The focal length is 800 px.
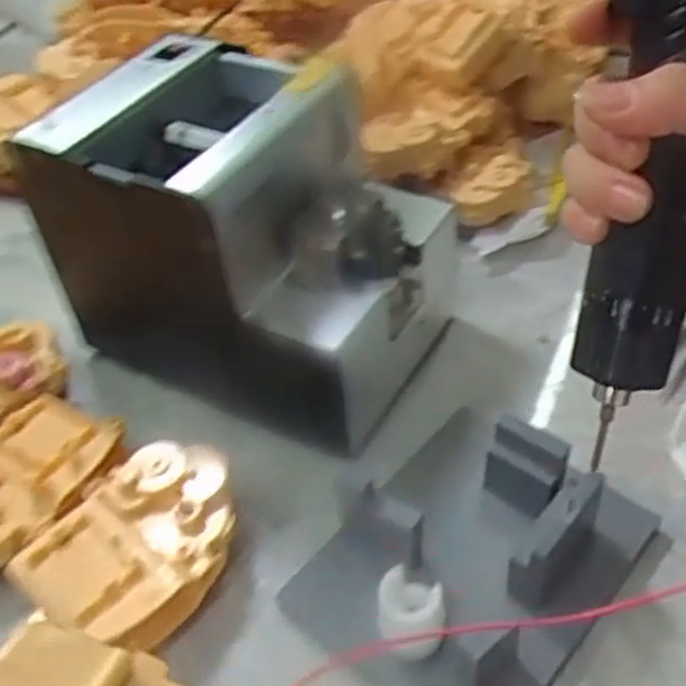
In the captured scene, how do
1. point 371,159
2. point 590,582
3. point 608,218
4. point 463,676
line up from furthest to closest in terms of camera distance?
point 371,159 > point 590,582 > point 463,676 > point 608,218

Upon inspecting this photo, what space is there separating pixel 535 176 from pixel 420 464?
234 millimetres

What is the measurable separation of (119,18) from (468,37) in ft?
0.817

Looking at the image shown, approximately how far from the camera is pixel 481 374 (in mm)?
442

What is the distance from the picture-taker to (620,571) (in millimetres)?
347

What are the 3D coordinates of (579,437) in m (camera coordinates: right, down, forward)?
(0.120, 0.048, 0.409)

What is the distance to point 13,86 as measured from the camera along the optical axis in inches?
25.97

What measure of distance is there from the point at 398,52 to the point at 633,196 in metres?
0.339

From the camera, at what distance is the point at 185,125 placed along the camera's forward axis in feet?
1.304

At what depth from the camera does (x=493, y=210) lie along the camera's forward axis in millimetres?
502

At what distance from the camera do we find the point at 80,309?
45.2 cm

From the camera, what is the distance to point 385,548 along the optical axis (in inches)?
13.97

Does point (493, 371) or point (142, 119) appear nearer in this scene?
point (142, 119)

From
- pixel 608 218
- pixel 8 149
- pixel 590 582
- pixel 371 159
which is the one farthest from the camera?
pixel 371 159

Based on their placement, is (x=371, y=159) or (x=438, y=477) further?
(x=371, y=159)

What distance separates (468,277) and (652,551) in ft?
0.661

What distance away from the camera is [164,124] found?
402mm

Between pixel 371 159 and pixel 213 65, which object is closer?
pixel 213 65

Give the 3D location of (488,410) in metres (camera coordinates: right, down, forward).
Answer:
(0.076, 0.035, 0.421)

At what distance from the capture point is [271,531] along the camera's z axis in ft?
1.255

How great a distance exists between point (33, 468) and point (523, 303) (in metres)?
0.283

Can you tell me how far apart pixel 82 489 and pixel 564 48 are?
18.79 inches

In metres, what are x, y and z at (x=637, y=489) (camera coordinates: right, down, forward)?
(0.137, 0.068, 0.376)
